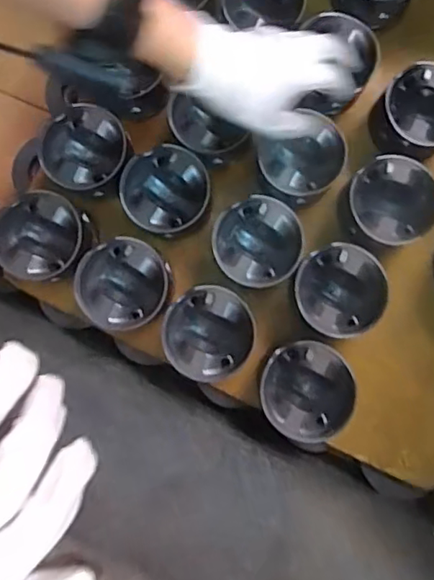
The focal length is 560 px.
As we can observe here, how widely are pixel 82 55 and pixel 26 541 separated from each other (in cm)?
30.1

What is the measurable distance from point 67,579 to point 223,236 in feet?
1.30

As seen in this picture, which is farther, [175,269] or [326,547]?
[175,269]

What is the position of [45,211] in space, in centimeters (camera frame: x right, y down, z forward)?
(-17.2, -8.1, 56.0)

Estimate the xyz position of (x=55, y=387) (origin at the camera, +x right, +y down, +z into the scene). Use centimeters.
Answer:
(-7.2, 4.1, 26.3)

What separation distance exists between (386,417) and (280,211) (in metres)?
0.23

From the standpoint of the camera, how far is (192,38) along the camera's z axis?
14.67 inches

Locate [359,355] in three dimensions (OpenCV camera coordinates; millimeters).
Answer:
(146, 62, 597)

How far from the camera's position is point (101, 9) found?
345 mm

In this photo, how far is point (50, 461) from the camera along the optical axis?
248 millimetres

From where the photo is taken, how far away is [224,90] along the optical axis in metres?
0.42

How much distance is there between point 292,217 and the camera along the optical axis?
0.56m

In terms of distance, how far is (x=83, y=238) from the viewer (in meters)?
0.58

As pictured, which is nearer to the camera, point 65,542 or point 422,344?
point 65,542

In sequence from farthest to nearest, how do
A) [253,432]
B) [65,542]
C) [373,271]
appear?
[253,432], [373,271], [65,542]

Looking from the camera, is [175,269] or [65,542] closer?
[65,542]

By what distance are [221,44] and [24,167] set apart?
1.057 ft

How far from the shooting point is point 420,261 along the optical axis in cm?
61.9

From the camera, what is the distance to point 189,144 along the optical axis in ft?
1.84

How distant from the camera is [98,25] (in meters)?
0.36

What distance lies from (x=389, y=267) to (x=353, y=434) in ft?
0.58

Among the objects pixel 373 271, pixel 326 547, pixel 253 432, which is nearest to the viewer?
pixel 326 547

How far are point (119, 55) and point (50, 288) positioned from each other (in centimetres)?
30.9
